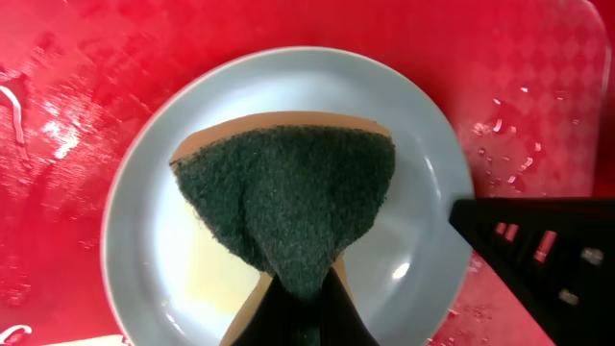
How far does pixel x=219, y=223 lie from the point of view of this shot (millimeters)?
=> Approximately 78 millimeters.
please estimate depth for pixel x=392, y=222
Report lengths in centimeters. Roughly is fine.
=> I'd estimate 18 centimeters.
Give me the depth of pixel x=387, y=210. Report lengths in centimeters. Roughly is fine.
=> Close to 18 centimeters.
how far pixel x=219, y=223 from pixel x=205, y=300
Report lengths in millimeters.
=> Roughly 105 millimeters in a straight line.
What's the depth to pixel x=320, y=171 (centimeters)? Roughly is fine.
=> Roughly 8 centimeters from the viewpoint.
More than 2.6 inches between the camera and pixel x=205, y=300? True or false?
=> True.
